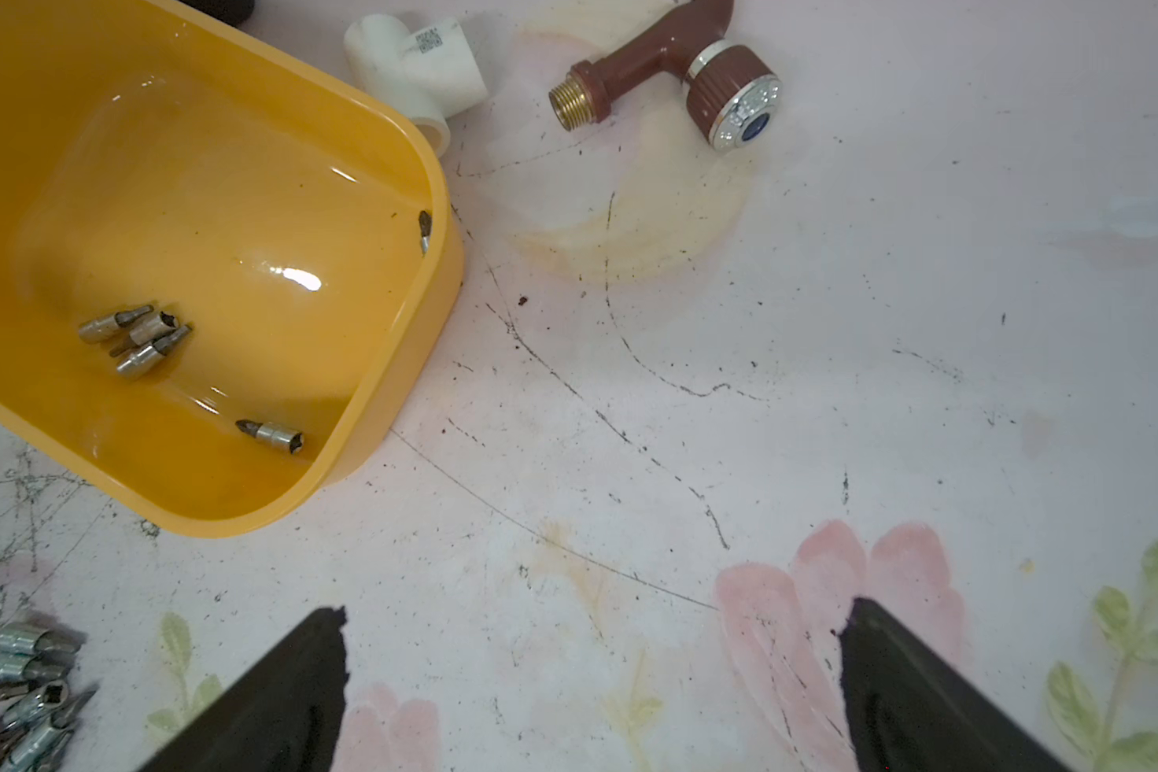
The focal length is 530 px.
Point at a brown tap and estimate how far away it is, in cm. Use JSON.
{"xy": [681, 47], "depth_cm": 24.9}
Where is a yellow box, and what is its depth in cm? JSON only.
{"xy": [99, 158], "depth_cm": 27.9}
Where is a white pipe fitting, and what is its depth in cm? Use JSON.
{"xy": [418, 70], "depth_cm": 24.2}
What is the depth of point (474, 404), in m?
0.252
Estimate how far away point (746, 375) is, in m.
0.246
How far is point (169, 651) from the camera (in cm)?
24.0
